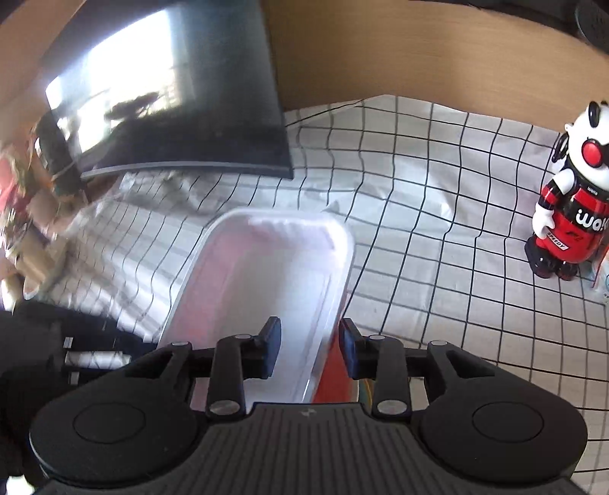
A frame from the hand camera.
**Question:** Looking at this photo, is point [137, 139] farther from the camera than point [451, 328]? Return a boolean.
**Answer:** True

**Question:** Compute the depth of the wooden wall @ [419, 50] in camera coordinates.
**Answer:** 0.271 m.

**Question:** Which would the camera see as farther away: point [191, 243] or point [411, 56]?
**Answer:** Point [191, 243].

**Question:** What is the depth value of point [460, 95]?
**Answer:** 0.288 m.

